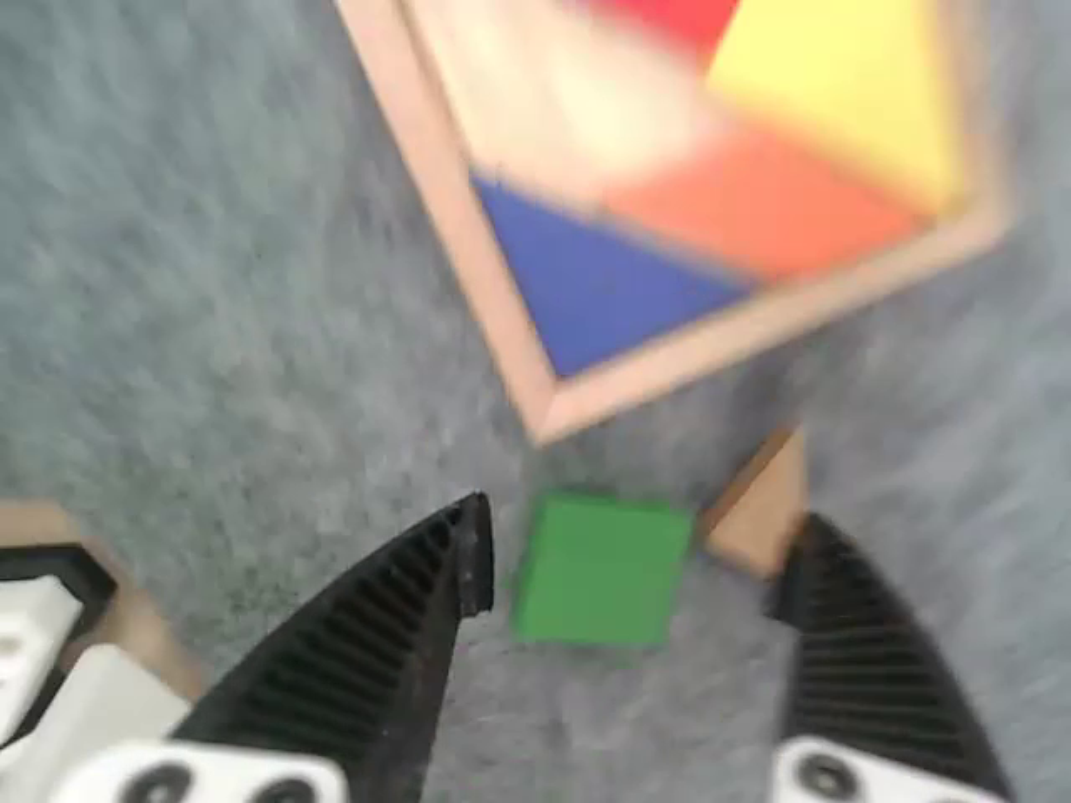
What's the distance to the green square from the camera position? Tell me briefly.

The distance between the lens and the green square is 17.7 cm.

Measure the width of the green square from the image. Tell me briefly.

The green square has a width of 3.9 cm.

